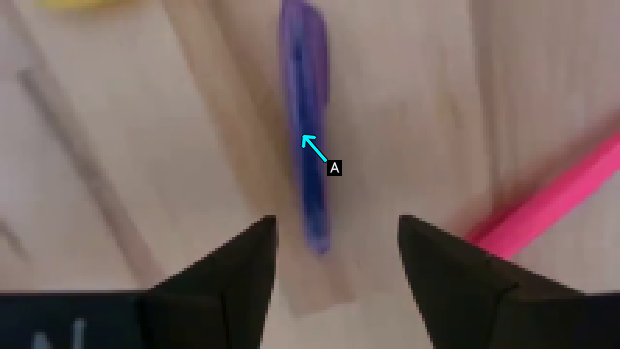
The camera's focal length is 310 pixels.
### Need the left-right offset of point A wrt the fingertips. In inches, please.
left 0.5 inches

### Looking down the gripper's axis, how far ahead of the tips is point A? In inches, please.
0.6 inches

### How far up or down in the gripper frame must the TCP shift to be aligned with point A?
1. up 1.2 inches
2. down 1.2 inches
1

